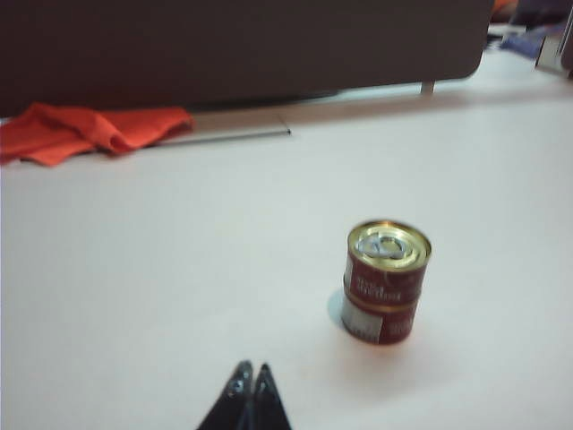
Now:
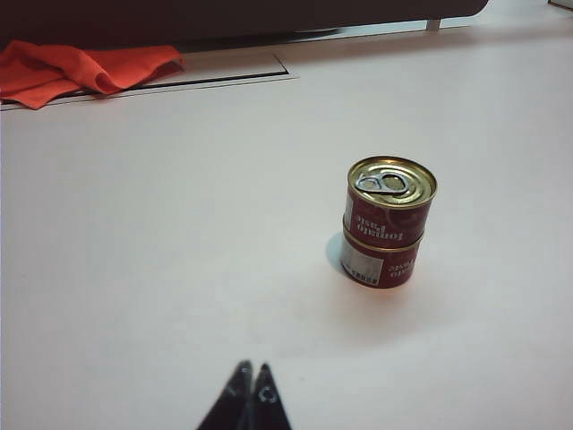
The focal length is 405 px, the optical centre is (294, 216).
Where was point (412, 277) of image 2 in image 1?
[411, 335]
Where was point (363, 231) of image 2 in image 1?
[363, 291]
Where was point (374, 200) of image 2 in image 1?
[373, 263]
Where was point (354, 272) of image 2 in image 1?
[354, 329]
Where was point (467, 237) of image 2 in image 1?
[464, 296]
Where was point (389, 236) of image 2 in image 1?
[388, 296]
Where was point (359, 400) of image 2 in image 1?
out of view
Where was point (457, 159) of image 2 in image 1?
[452, 217]
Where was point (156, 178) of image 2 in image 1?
[164, 235]
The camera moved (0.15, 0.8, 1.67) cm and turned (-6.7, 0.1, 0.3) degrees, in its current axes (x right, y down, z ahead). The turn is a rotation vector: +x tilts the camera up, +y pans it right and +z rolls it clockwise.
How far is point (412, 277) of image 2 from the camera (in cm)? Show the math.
In image 1: (411, 335)
Lens distortion: small
Without the rotation = (411, 335) rotated by (6.7, -0.1, -0.3) degrees = (408, 284)
Parallax in y = 284 − 277 = 7 px, too small to triangulate
Depth ≈ 28.7 cm
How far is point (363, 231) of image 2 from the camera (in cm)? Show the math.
In image 1: (363, 291)
Lens distortion: small
Without the rotation = (363, 291) rotated by (6.7, -0.1, -0.3) degrees = (362, 242)
Parallax in y = 242 − 231 = 11 px
Pixels from centre = 242 − 216 = 26 px
Depth = (focal length × move down − pixels from centre × move ahead) ÷ parallax = (405 × 0.8 − 26 × 1.67) ÷ 11 = (324 − 43.42) ÷ 11 = 280.58 ÷ 11 = 25.5 cm
